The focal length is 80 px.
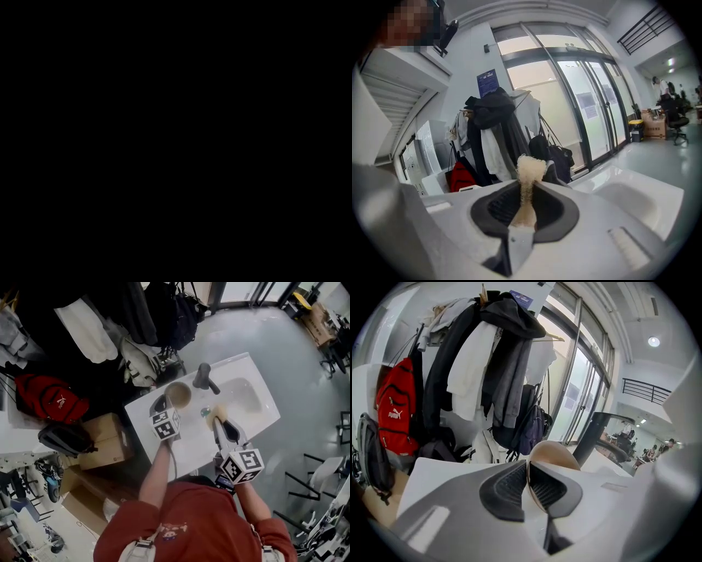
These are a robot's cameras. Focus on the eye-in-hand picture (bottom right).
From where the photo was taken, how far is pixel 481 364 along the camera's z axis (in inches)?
10.69

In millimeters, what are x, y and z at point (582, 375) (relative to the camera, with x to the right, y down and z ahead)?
(1327, -1055, 1578)

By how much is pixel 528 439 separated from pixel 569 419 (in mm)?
1705

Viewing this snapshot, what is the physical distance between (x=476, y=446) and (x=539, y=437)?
510mm

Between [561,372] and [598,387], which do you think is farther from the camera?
[598,387]

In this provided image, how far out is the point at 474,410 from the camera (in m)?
0.363

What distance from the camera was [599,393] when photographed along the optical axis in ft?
6.773

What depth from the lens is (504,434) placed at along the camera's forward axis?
573mm

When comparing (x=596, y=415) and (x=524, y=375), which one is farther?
(x=524, y=375)

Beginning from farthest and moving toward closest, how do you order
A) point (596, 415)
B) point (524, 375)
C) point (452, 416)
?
point (452, 416)
point (524, 375)
point (596, 415)

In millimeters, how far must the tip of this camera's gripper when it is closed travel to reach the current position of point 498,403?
350

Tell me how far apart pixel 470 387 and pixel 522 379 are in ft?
0.818

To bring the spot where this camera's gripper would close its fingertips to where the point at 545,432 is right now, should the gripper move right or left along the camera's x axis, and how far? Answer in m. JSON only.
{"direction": "right", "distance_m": 0.169}

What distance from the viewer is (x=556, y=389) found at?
1409 millimetres

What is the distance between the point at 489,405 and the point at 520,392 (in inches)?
14.26

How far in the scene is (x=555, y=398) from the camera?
57.61 inches

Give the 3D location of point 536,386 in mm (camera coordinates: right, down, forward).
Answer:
(84, -277, 632)

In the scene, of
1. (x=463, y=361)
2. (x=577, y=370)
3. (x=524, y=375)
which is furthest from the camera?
(x=577, y=370)

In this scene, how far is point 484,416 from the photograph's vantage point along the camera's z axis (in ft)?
2.319

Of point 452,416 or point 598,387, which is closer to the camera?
point 452,416

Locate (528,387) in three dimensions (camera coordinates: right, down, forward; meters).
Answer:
(0.020, -0.243, 0.577)

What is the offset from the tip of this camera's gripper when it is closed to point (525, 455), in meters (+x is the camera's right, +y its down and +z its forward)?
(-0.017, 0.230, 0.520)

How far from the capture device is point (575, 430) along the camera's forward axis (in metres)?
2.067

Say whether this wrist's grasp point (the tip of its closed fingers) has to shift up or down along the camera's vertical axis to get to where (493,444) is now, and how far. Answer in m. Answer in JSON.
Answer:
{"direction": "down", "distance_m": 0.148}

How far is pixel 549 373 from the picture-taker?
4.091 ft

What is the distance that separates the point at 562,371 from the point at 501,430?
59.56 inches

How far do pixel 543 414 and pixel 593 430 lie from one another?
21.38 inches
